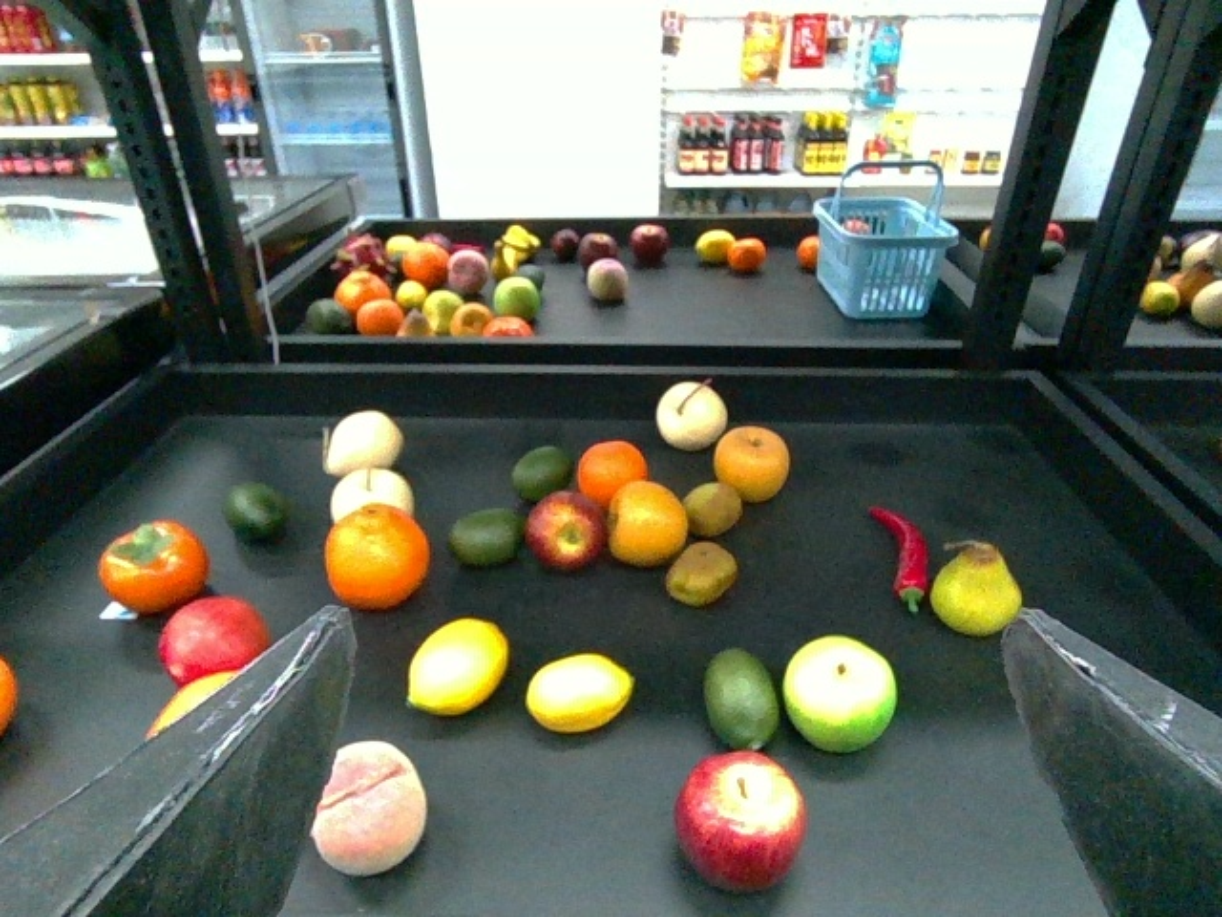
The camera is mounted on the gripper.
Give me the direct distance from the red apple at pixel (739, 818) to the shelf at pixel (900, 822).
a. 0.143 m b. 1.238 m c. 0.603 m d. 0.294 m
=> a
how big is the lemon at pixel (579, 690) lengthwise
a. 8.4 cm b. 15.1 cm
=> a
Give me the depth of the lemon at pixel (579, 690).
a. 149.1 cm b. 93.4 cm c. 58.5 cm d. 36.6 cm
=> c
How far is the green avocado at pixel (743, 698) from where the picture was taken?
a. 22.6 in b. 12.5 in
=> a
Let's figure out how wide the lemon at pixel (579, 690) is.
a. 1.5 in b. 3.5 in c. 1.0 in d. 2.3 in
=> d
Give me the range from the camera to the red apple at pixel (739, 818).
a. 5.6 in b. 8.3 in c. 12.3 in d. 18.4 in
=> d
